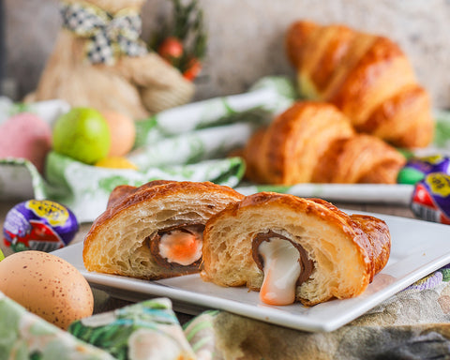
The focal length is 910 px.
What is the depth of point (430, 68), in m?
1.161
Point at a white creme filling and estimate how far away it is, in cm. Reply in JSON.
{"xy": [279, 271], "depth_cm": 54.8}
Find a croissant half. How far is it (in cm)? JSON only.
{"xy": [294, 248], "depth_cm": 55.4}
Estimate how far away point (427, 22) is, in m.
1.136
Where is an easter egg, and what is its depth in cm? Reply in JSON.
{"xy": [39, 226], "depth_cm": 65.8}
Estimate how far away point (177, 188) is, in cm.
57.4
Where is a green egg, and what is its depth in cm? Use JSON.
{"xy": [82, 135], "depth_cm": 84.8}
